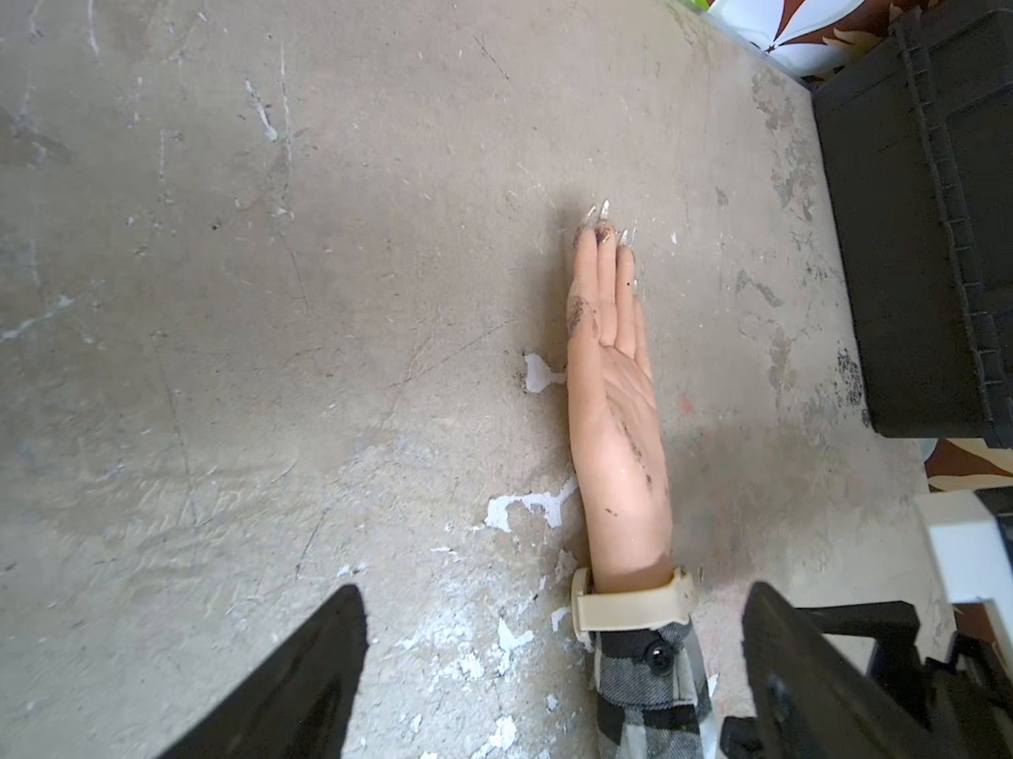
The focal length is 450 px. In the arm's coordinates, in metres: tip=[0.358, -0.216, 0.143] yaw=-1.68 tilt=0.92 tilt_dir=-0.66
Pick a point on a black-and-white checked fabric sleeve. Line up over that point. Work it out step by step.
Black-and-white checked fabric sleeve: at (657, 726)
Where the gripper would land: (391, 548)
Error right in the image: about 0.112 m
Error up in the image: about -0.073 m
Image right, in the arm's axes = (cos(yaw), sin(yaw)) = (cos(-1.68), sin(-1.68)) = (-0.109, -0.994)
Image up, in the arm's axes = (-sin(yaw), cos(yaw)) = (0.994, -0.109)
Move = error right * image right + error up * image up = 0.112 * (-0.109, -0.994) + (-0.073) * (0.994, -0.109) = (-0.085, -0.103) m
New position = tip + move = (0.358, -0.216) + (-0.085, -0.103) = (0.273, -0.319) m
Length of the move = sqrt((-0.085)^2 + (-0.103)^2) = 0.134 m
Lined up to begin with (within 0.02 m)? 0.134 >= 0.02, so no
